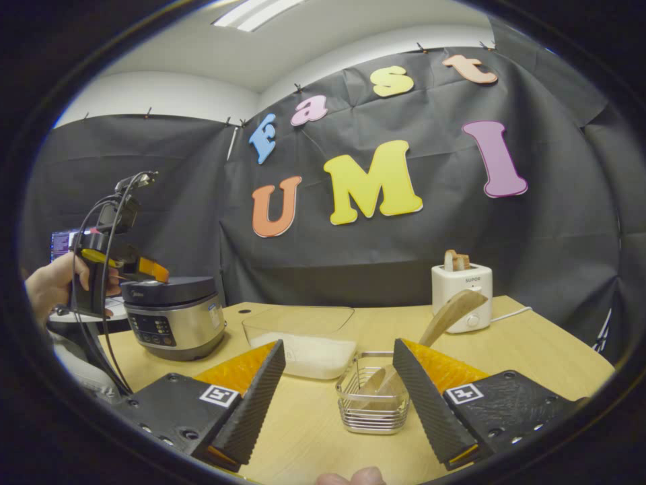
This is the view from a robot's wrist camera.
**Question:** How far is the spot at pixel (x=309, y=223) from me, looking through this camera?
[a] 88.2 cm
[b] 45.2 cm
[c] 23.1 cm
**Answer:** a

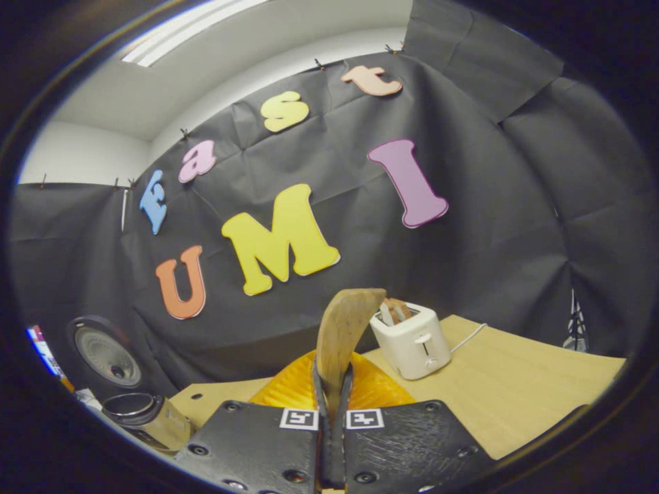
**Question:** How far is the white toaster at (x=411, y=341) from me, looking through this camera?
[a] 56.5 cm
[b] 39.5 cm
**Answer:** b

